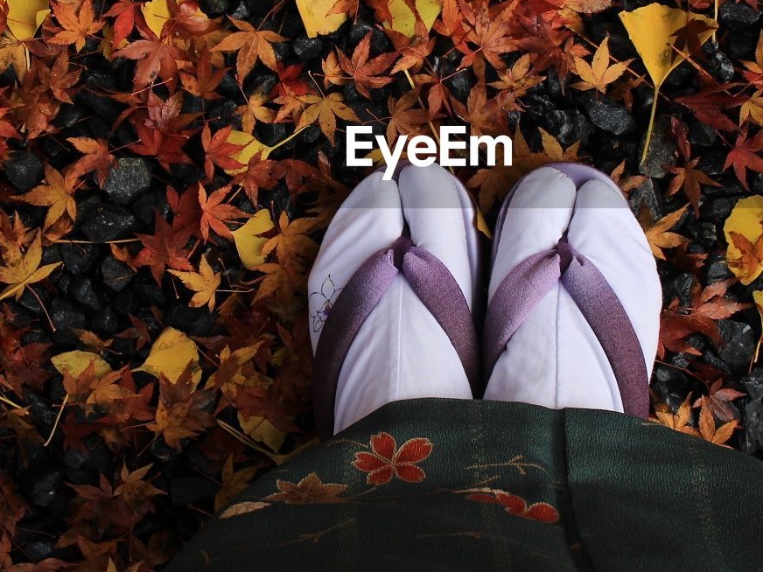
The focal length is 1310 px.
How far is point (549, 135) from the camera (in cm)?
77.2
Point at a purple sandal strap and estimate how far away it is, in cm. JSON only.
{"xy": [369, 298], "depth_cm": 75.0}
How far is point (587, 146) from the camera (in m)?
0.777
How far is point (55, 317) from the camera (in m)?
0.772
